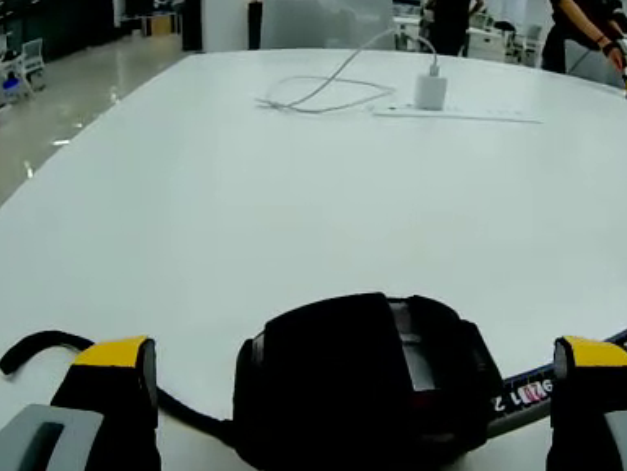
The picture puts the case seen at <367, 400> at a depth of 2.9 in.
Of the two, the spot at pixel <256, 276> and the spot at pixel <474, 96>, the one nearest the camera is the spot at pixel <256, 276>.
In camera coordinates, the spot at pixel <298, 26> has a depth of 39.0 in.
The distance between the camera and the spot at pixel <271, 51> comes out to 36.2 in.
In this image, the depth of the spot at pixel <525, 248> is roughly 9.2 in.
